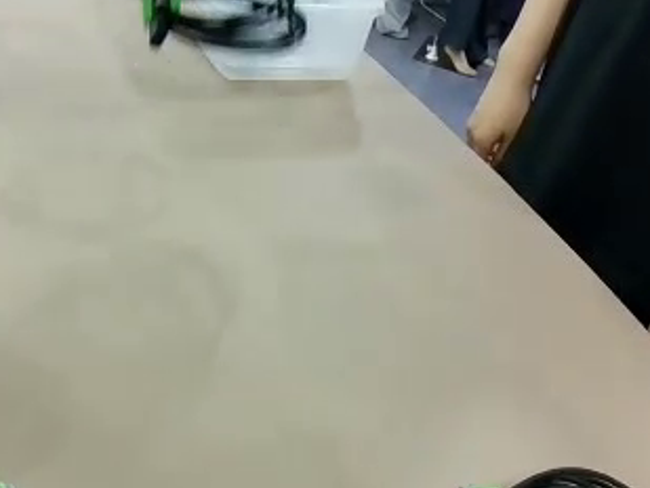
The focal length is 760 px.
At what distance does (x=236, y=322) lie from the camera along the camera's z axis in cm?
53.8

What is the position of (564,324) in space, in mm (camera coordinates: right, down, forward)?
(201, 64, 613)

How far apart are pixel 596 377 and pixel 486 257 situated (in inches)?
5.93

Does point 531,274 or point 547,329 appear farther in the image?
point 531,274

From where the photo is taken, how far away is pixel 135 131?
723 millimetres

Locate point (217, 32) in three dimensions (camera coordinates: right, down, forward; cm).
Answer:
(-11.4, -23.6, 82.0)

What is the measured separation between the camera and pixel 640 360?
0.598 metres

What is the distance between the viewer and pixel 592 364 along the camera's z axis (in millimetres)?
581

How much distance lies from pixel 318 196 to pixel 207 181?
10.1 cm

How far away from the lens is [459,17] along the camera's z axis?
332.3 cm

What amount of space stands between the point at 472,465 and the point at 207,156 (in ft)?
1.263

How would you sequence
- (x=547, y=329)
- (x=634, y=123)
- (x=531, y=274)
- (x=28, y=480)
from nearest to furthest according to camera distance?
(x=28, y=480) < (x=547, y=329) < (x=531, y=274) < (x=634, y=123)

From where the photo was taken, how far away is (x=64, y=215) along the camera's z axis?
600 millimetres

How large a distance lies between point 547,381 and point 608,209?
316mm

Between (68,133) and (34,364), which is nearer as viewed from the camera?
(34,364)

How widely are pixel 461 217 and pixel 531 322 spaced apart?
14.2cm

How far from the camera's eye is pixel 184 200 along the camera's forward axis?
2.117ft

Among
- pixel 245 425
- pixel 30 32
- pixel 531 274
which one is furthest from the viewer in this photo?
pixel 30 32

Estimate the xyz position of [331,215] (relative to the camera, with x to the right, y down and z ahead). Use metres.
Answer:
(0.006, -0.025, 0.671)

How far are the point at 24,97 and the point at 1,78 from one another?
0.186 ft

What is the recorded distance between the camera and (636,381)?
1.885 ft

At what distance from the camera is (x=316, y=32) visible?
83.2cm

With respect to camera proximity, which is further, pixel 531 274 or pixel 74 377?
pixel 531 274
